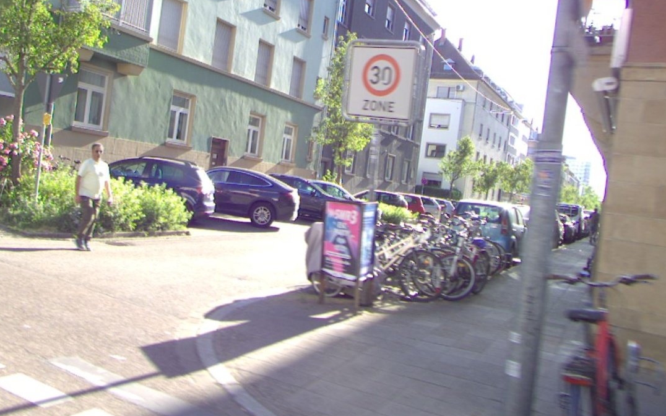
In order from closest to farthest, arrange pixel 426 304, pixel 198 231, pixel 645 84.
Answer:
1. pixel 645 84
2. pixel 426 304
3. pixel 198 231

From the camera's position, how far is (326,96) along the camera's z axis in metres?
29.9

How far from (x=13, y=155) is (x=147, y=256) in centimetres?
522

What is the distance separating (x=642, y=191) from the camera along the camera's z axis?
6364 millimetres

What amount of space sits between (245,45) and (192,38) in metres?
3.74

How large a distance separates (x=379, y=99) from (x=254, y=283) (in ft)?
10.3

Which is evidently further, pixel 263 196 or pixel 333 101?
pixel 333 101

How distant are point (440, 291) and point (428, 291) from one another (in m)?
0.16

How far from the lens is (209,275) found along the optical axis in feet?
28.7

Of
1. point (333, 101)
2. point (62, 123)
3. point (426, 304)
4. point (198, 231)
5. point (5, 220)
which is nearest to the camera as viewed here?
point (426, 304)

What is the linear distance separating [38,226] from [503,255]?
8.97 meters

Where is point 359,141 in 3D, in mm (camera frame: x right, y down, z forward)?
(1166, -3052, 29329)

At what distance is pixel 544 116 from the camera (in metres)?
4.30

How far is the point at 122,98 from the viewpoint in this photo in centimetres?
2003

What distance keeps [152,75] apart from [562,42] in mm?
19135

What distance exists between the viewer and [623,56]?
6.70 m

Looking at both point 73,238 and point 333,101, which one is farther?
point 333,101

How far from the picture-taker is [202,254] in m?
11.1

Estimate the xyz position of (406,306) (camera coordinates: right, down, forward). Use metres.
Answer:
(0.90, 1.21, 8.10)

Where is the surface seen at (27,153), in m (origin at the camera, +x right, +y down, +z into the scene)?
(-6.91, -1.17, 13.02)

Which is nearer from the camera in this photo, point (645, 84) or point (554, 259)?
point (554, 259)

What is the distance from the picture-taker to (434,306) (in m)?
8.32

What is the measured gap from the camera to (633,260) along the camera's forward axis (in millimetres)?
6404
